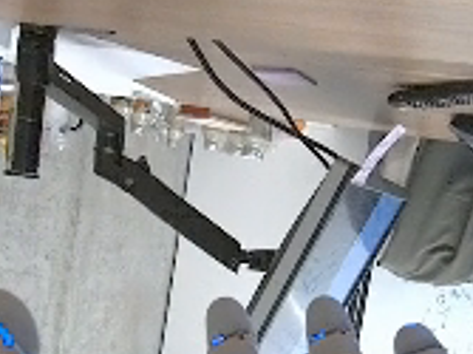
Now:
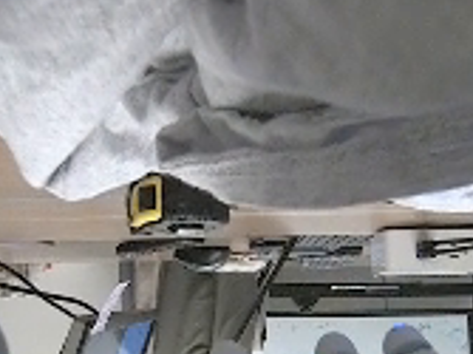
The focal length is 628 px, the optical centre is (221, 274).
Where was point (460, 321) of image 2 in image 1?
out of view
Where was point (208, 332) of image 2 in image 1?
[457, 234]
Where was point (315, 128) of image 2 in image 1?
out of view
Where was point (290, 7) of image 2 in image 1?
out of view
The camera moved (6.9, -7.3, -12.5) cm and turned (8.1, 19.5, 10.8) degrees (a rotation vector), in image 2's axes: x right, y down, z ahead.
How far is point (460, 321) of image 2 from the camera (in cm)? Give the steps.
Same point in image 1: out of view, so can't triangulate
Estimated depth ≈ 234.9 cm
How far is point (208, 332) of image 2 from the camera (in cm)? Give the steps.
Same point in image 1: (457, 234)
Lens distortion: small, but non-square pixels can throw off triangulation
Estimated depth ≈ 182.1 cm
